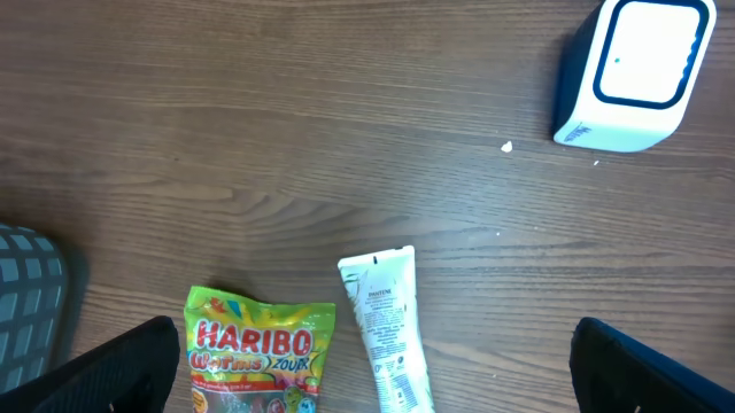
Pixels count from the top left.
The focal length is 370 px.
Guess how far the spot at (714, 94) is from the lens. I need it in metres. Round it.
0.37
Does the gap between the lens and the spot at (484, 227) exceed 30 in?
no
